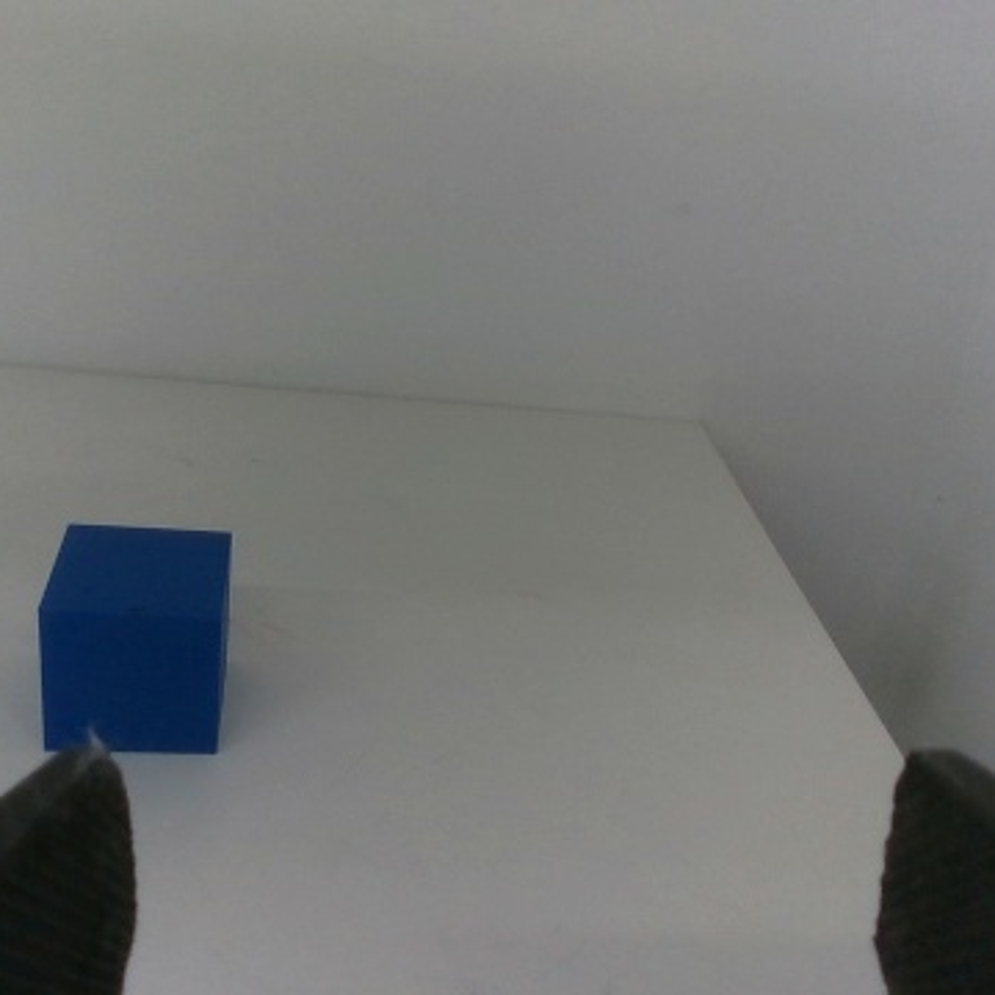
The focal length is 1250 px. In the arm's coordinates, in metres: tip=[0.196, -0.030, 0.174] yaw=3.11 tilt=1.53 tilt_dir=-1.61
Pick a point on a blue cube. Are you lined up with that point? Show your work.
Blue cube: pixel (139, 637)
Going straight down, the gripper lands: below the image
Error right in the image ~ -0.085 m
Error up in the image ~ 0.221 m
Image right, in the arm's axes = (cos(yaw), sin(yaw)) = (cos(3.11), sin(3.11)) = (-1.000, 0.032)
Image up, in the arm's axes = (-sin(yaw), cos(yaw)) = (-0.032, -1.000)
Move = error right * image right + error up * image up = -0.085 * (-1.000, 0.032) + 0.221 * (-0.032, -1.000) = (0.078, -0.224) m
New position = tip + move = (0.196, -0.030) + (0.078, -0.224) = (0.274, -0.254) m
Length of the move = sqrt(0.078**2 + (-0.224)**2) = 0.237 m
Lined up (within 0.02 m)? 0.237 >= 0.02, so no
